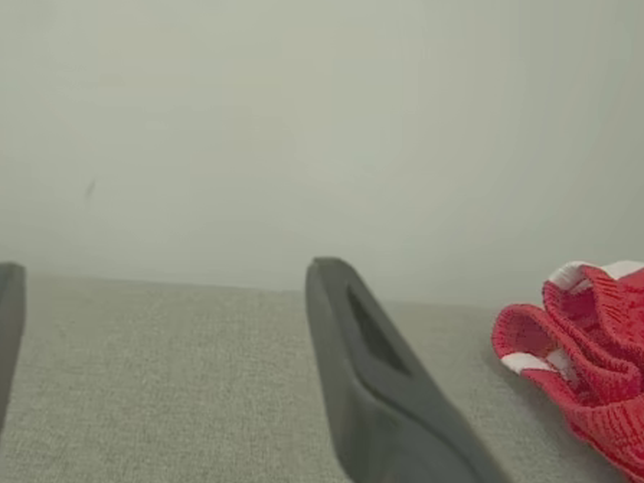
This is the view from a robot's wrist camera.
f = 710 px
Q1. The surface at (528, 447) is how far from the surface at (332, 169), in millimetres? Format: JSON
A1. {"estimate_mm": 286}

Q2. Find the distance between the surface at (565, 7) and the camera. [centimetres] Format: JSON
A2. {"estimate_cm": 52.1}

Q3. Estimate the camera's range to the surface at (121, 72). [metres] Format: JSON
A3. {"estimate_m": 0.516}

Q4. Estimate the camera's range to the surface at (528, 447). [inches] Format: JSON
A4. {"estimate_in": 12.5}

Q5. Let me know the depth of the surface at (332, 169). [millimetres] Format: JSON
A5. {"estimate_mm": 553}

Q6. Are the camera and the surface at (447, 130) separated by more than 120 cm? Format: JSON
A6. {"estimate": false}

